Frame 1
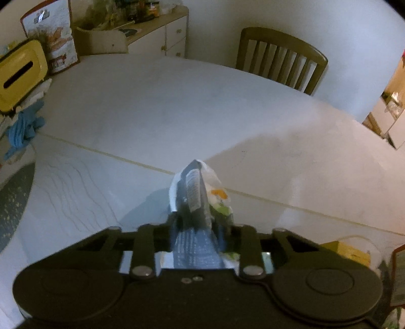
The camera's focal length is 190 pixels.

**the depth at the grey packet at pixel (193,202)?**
Roughly 12.2 cm.

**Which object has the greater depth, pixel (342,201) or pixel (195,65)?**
Pixel (195,65).

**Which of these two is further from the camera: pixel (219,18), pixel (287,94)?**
Pixel (219,18).

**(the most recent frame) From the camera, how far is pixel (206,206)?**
Roughly 12.1 cm.

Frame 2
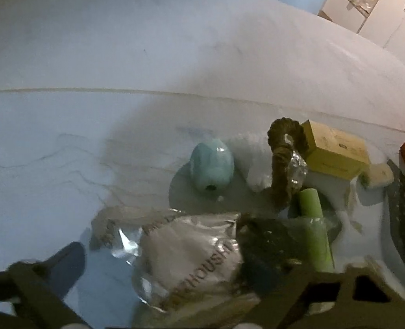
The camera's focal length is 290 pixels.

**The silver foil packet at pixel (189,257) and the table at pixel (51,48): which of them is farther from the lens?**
The table.

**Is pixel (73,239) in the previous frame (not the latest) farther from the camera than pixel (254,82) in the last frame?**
No.

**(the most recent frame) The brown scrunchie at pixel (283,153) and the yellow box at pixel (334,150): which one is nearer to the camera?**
The brown scrunchie.

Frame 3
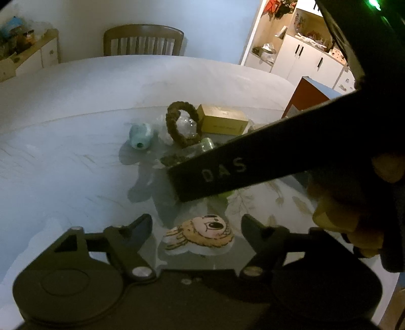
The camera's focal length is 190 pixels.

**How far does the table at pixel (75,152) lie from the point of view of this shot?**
Roughly 19.6 cm.

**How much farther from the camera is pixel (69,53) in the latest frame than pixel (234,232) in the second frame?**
59.5 cm.

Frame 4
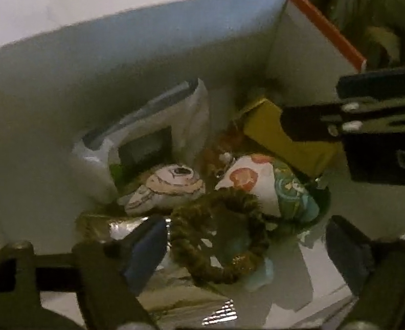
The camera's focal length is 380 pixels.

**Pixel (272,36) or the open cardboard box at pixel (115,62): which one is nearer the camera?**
The open cardboard box at pixel (115,62).

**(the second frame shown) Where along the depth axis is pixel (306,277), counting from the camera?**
Roughly 8.7 cm.

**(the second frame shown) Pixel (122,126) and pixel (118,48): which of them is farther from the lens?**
Pixel (118,48).

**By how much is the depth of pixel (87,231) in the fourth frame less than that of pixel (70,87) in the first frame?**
7.6 cm.

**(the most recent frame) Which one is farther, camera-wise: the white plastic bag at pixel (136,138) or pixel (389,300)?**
The white plastic bag at pixel (136,138).

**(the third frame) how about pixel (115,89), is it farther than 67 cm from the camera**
No.

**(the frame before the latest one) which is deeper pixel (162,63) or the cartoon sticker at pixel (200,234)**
Pixel (162,63).

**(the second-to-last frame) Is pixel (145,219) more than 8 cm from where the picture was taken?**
Yes.

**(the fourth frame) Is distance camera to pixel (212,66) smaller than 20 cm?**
No.

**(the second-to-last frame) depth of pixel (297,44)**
Roughly 175.6 cm.

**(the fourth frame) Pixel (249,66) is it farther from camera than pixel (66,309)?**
Yes.

